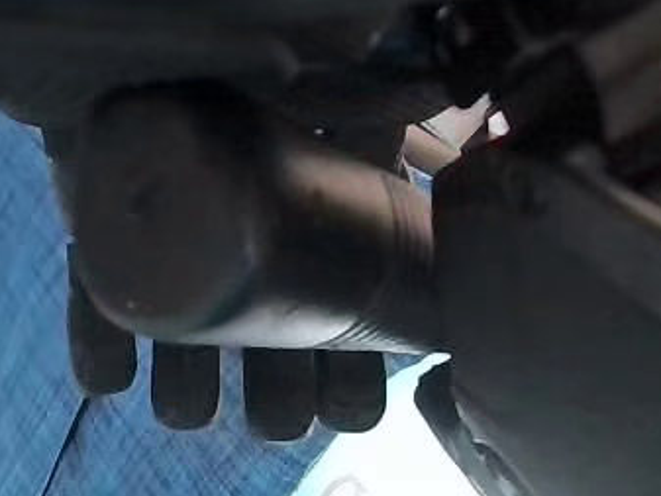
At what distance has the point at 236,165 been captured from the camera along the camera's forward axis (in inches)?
2.30

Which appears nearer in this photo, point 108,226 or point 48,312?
point 108,226

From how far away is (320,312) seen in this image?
0.229 feet

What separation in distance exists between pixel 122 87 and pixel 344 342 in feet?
0.141

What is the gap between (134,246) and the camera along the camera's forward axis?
62 mm

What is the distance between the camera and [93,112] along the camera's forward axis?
0.214ft

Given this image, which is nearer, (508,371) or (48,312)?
(508,371)

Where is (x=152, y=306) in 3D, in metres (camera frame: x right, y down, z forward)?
(-0.019, 0.006, 0.061)

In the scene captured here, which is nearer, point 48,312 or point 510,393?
point 510,393

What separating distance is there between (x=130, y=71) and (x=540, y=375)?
0.051 metres

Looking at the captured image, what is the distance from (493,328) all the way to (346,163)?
0.025 metres

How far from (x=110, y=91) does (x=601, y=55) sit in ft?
0.150

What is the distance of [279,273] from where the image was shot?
0.196 feet

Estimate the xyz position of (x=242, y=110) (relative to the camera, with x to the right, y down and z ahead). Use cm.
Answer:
(-0.9, -1.4, 6.2)

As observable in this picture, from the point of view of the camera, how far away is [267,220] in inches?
2.29

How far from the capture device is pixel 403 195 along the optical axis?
85mm

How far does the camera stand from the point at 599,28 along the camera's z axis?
0.056 meters

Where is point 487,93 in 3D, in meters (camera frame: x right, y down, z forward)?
(0.016, -0.016, 0.067)

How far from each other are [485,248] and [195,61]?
0.113ft

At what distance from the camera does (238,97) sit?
62 mm

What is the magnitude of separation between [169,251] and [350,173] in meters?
0.024
